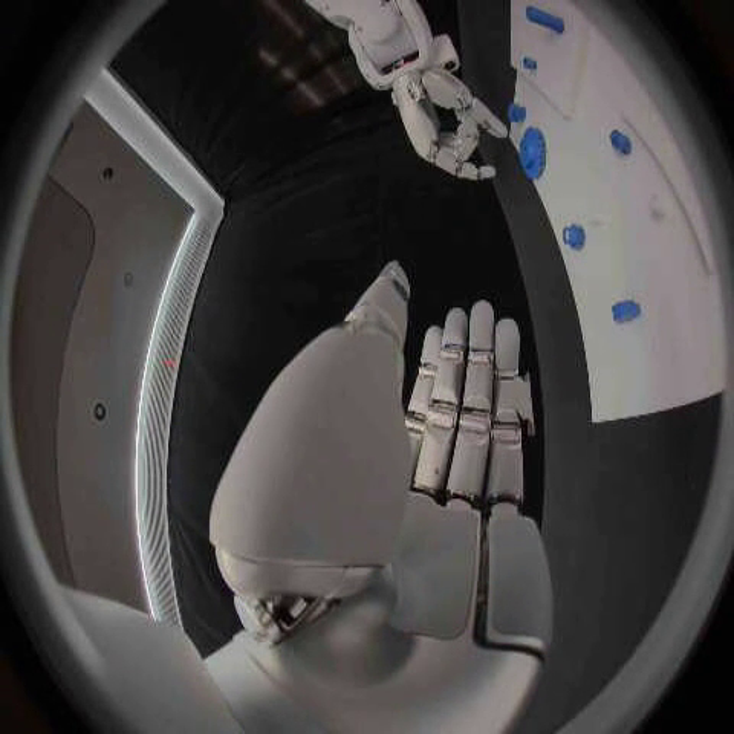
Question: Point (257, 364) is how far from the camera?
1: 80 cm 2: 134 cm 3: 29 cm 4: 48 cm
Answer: 1

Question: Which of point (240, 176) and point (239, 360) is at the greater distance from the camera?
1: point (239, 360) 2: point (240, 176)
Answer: 2

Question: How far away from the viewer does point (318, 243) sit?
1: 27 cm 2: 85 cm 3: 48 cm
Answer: 2

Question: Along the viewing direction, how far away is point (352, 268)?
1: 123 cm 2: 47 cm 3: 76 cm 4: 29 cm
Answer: 3

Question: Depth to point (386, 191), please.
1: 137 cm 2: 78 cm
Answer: 2

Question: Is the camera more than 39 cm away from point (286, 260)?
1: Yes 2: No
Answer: 1

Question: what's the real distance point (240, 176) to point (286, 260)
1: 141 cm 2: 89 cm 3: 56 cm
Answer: 2

